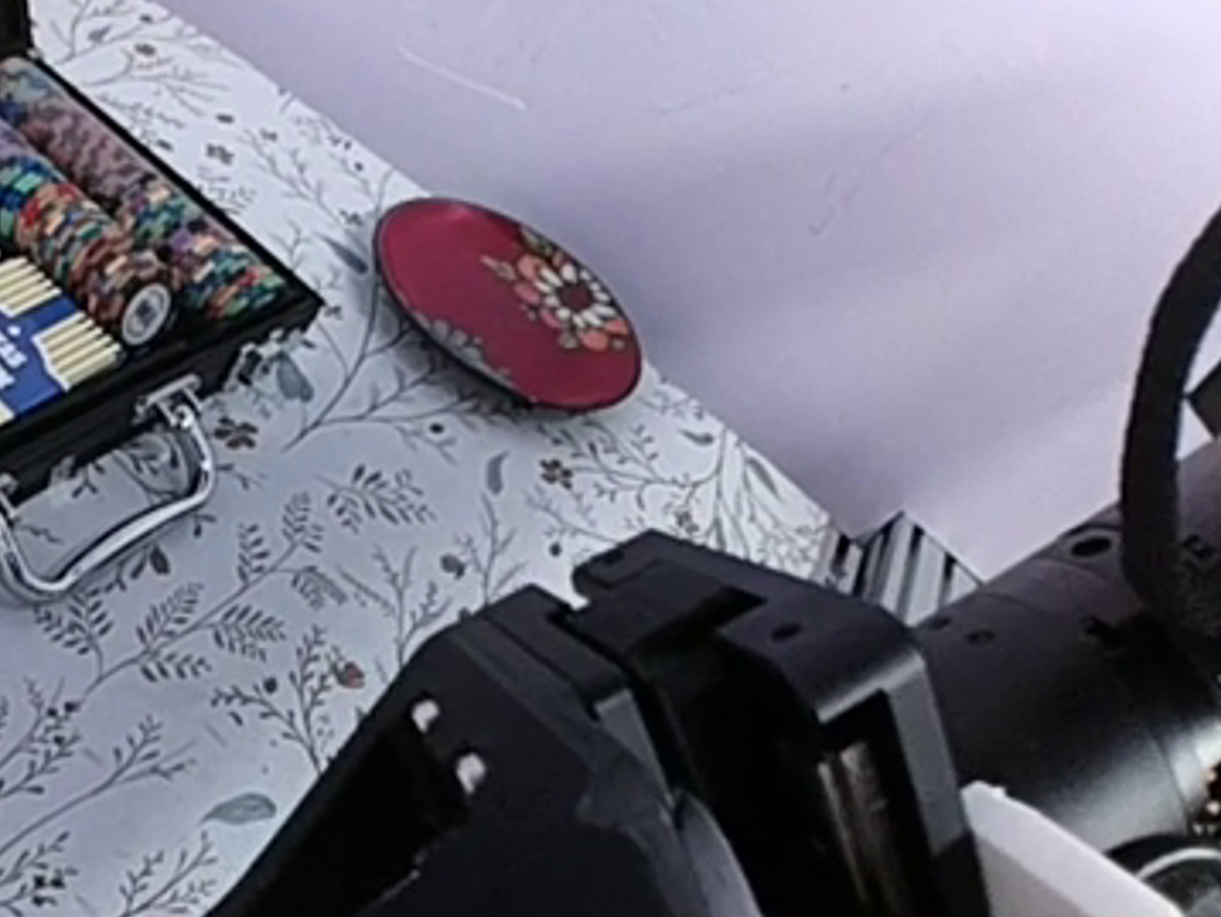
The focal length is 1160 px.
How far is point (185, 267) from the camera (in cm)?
45.5
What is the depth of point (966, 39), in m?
0.530
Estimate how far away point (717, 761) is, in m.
0.108
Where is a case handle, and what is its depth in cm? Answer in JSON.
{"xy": [172, 414], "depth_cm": 42.4}
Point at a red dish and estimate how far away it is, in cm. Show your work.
Pixel: (482, 281)
Endpoints: (379, 223), (636, 384)
Size in pixels = sqrt((636 - 379)^2 + (384 - 223)^2) = 303 px
True size ≈ 16.0 cm
Depth = focal length * true size / size in pixels = 1160 * 16.0 / 303 = 61.3 cm
